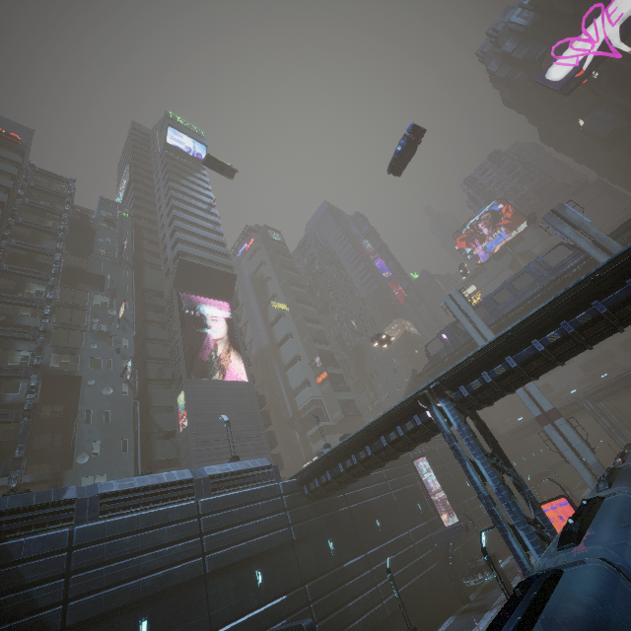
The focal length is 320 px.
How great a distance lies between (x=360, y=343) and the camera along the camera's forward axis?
3081 inches

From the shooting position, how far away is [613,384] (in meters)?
48.3

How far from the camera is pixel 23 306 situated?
100 feet

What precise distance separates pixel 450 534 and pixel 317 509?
13.0 m

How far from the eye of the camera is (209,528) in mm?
18141

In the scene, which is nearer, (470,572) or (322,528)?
(322,528)

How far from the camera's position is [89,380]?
103 ft

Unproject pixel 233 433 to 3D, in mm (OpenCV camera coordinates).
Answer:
(-9304, 13315, 35656)

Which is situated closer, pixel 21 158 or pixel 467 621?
pixel 467 621

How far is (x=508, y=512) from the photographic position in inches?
550

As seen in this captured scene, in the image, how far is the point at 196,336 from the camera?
60719 millimetres

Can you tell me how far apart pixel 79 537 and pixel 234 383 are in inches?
1014

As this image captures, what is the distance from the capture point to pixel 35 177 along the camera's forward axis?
44.3 metres

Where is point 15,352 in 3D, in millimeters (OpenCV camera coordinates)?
(-27714, 3413, 29125)

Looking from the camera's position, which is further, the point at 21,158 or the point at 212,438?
the point at 21,158

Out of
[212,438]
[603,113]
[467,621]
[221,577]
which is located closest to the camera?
[221,577]

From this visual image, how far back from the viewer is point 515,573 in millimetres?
27641

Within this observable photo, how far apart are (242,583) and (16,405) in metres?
24.4

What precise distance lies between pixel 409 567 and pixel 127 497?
856 inches

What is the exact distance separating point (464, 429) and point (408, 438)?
344cm

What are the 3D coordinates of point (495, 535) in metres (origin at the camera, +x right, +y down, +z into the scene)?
(19.91, 24.38, 34.91)

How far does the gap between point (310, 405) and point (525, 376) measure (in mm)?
49936

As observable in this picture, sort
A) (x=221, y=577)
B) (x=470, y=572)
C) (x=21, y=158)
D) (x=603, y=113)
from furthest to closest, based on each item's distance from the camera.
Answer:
(x=603, y=113)
(x=21, y=158)
(x=470, y=572)
(x=221, y=577)
